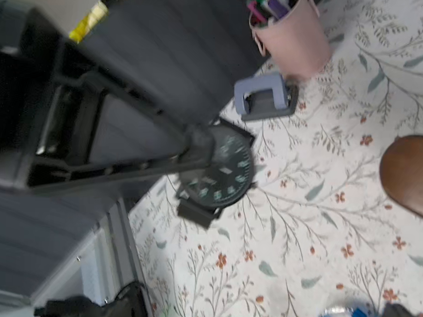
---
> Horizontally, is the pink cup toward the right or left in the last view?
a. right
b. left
a. right
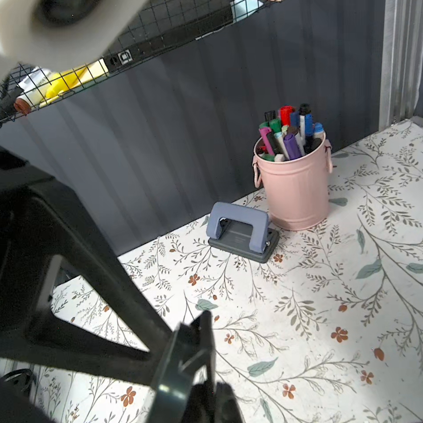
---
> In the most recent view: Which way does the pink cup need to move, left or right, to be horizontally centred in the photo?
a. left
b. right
a. left
